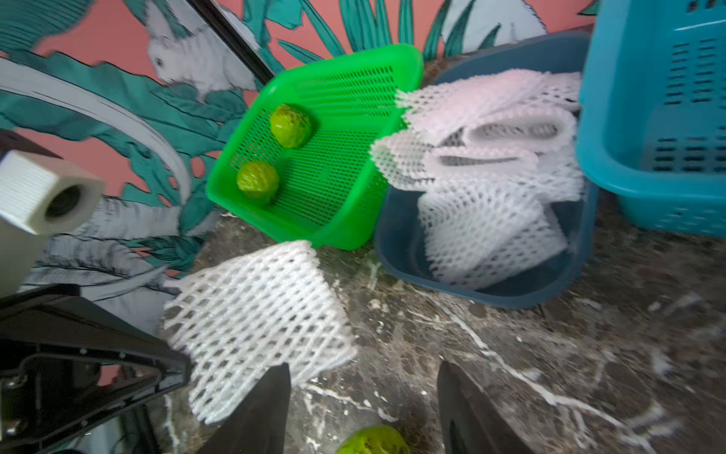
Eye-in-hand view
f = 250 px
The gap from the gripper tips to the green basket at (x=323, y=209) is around 32.8 cm.
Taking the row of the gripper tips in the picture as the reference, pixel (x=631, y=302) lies above it.
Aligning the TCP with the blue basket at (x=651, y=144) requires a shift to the right.
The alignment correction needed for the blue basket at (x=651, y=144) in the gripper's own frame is 24.7 cm to the right and 5.5 cm up.
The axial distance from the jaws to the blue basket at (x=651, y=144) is 16.5 cm.
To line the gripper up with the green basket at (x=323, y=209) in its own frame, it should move 6.0 cm to the left and 6.1 cm down.
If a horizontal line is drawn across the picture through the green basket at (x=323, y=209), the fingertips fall below it.
